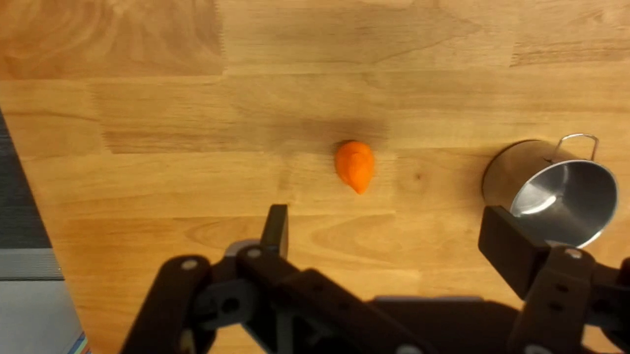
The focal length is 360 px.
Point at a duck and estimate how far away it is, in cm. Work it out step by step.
Position in the image: (355, 166)
Opposite edges: (354, 140), (354, 190)
Apparent size = 190 − 140 = 50 px
Real size ≈ 5.0 cm
Distance = focal length × real size / apparent size = 360 × 5.0 / 50 = 36.0 cm
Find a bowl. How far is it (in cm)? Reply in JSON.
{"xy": [517, 165], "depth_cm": 33.5}
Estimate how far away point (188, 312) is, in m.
0.089
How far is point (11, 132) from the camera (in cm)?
36.6
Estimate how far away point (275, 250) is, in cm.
12.2
